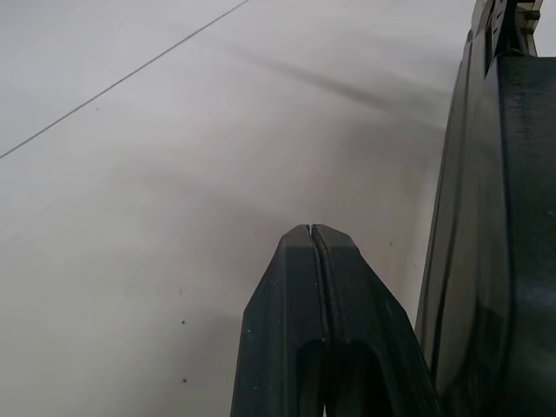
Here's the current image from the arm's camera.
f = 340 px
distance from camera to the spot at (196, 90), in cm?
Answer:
20.6 centimetres
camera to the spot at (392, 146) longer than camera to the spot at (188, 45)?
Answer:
no
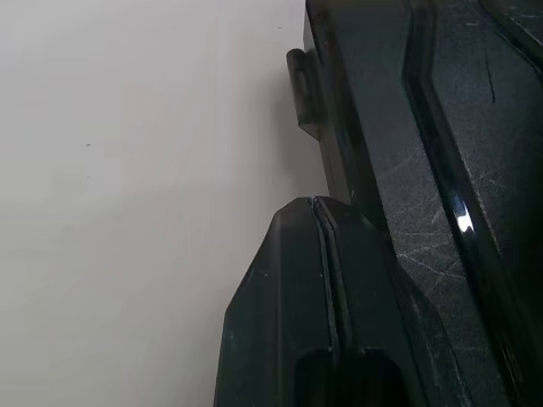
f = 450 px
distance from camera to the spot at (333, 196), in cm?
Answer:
10.6 centimetres
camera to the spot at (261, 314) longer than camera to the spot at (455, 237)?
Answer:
no
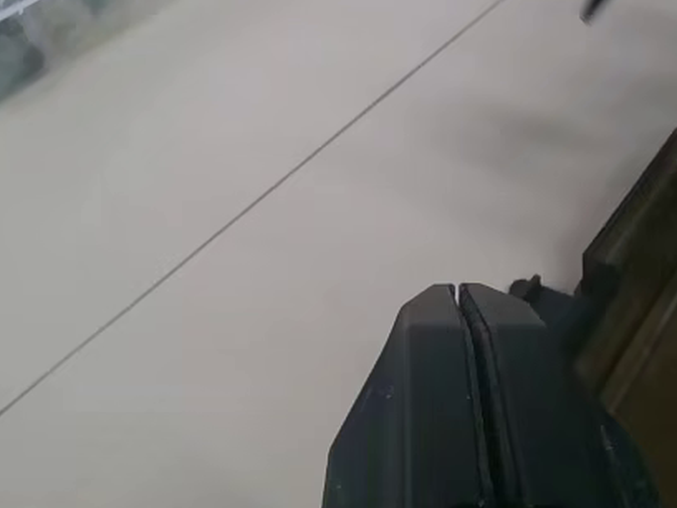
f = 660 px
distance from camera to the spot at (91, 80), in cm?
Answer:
37.2 centimetres
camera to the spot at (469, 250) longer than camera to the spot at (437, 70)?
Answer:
no
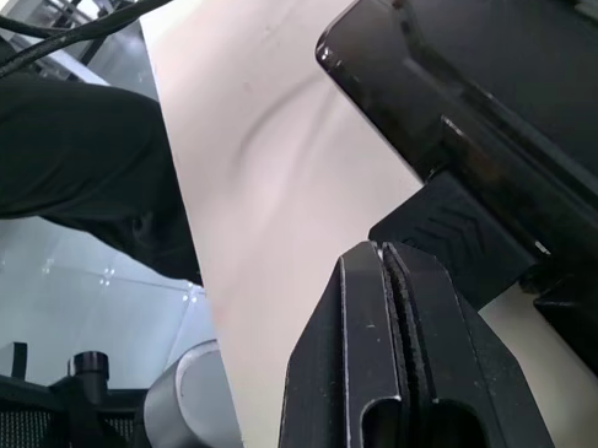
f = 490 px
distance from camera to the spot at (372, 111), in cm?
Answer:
12.4 centimetres
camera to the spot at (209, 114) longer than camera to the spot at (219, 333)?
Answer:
yes
